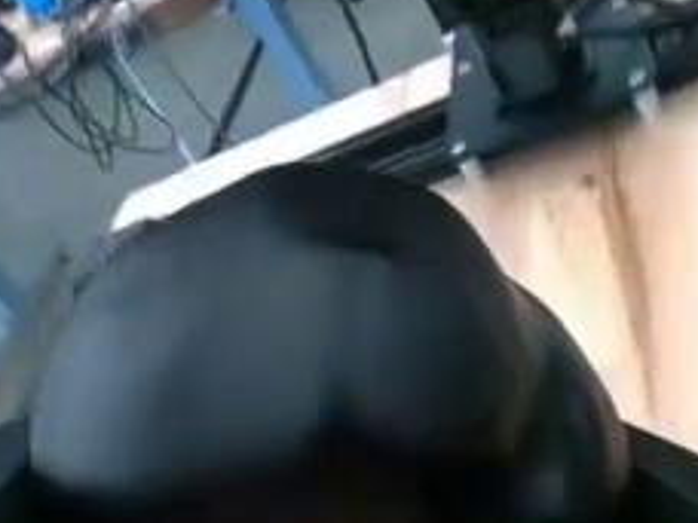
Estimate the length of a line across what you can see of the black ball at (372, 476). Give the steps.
Physical span ≈ 5.5 cm
Opposite edges: (32, 428), (614, 511)
Span in the image = √((614 - 32)² + (511 - 428)²) = 588 px
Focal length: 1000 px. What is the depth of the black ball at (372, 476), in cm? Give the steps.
Depth = focal length · physical span / span in the image = 1000 · 5.5 / 588 = 9.4 cm
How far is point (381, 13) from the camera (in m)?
3.38
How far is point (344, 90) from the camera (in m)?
3.06
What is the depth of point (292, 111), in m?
3.29
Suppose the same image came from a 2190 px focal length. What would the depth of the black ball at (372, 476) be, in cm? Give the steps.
Depth = focal length · physical span / span in the image = 2190 · 5.5 / 588 = 20.5 cm
